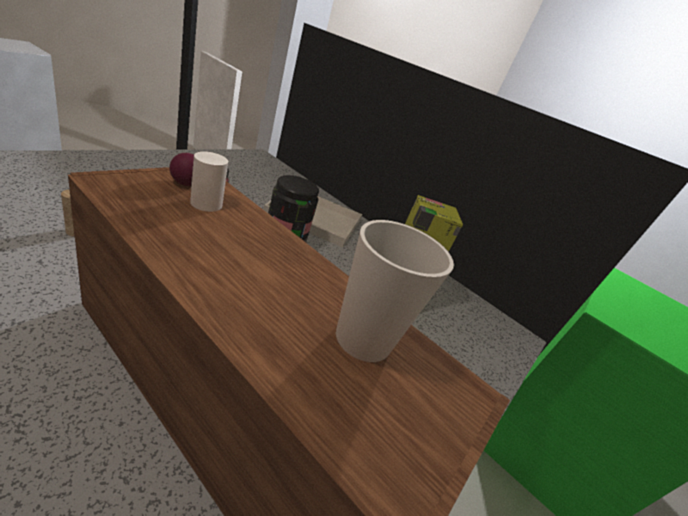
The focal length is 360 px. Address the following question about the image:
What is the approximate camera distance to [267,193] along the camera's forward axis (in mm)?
938

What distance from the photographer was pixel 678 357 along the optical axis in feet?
3.268

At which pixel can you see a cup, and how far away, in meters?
[388,286], 0.245 meters

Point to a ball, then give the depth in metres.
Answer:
[182, 168], 0.419 metres

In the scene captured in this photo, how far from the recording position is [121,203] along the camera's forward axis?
0.374m

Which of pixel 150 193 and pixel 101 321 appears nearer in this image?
pixel 150 193

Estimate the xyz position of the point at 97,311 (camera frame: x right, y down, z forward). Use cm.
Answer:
(-30.5, 6.7, 44.4)

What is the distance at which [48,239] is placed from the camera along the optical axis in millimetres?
565

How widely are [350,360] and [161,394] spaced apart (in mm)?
215

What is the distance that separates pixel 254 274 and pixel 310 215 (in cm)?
34.5

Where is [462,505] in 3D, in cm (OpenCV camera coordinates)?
(39.3, 82.1, 119.1)

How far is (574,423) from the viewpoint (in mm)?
1145

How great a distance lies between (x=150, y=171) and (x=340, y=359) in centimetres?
34.5

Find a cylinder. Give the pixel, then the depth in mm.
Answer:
(208, 181), 391 mm

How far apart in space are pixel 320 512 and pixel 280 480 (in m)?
0.038

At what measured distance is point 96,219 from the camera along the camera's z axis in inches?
14.30

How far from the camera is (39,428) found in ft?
1.155

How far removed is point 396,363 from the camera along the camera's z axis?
0.303 metres

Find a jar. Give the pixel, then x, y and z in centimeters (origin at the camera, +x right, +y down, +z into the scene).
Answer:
[294, 204], at (-8.9, -9.6, 64.3)

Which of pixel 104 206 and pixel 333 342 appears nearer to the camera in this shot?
pixel 333 342

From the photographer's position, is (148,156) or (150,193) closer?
(150,193)
